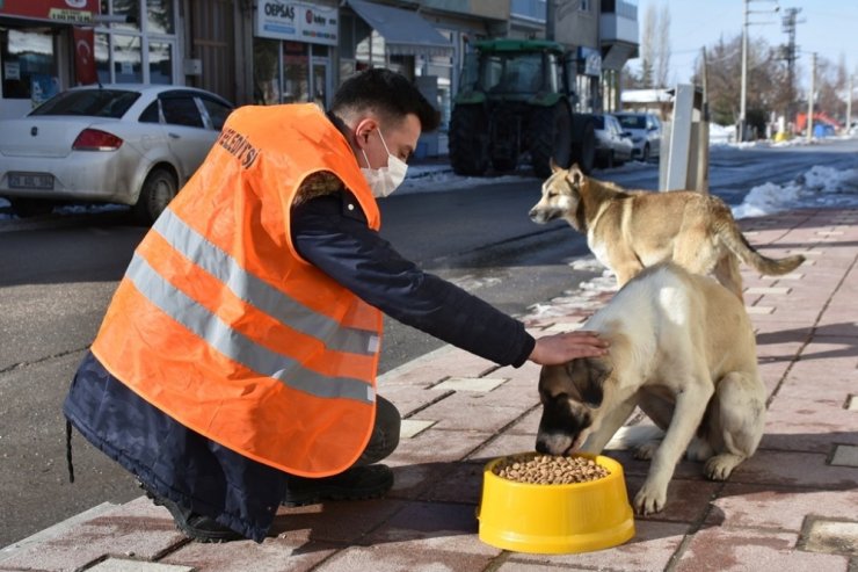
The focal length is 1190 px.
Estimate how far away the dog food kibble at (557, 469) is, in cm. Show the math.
Edges: (493, 467), (608, 472)
Actual span ≈ 37.3 cm
Apparent span = √((608 − 493)² + (472 − 467)²) = 115 px
Distance = focal length × actual span / apparent span = 1190 × 37.3 / 115 = 386.0 cm
